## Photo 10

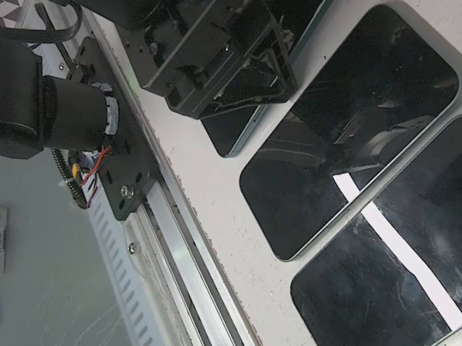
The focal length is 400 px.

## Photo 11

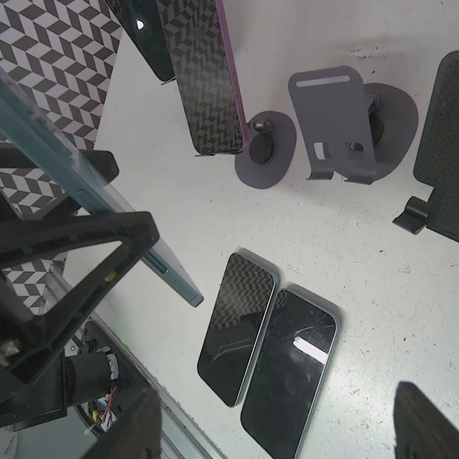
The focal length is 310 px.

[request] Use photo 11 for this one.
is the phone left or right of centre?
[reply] Right.
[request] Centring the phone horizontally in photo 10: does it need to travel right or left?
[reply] Left.
